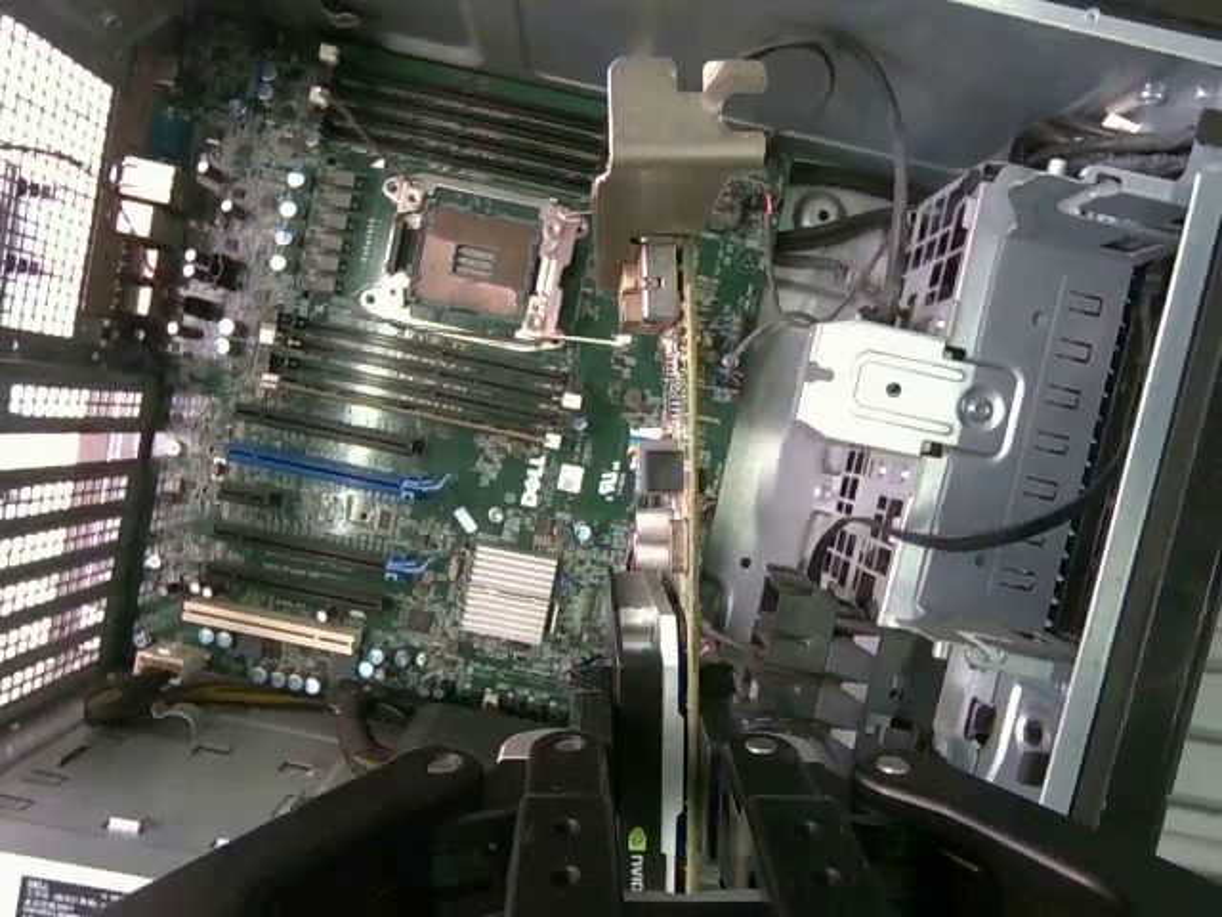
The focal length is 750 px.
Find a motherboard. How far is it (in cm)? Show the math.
Location: (417, 447)
Endpoints: (168, 343), (727, 439)
Span in pixels = sqrt((727 - 168)^2 + (439 - 343)^2) = 567 px
Real span ≈ 28.5 cm
Distance from the camera = focal length * real span / span in pixels = 750 * 28.5 / 567 = 37.7 cm
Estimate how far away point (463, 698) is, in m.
0.382
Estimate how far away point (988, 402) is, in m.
0.303
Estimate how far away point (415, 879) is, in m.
0.093
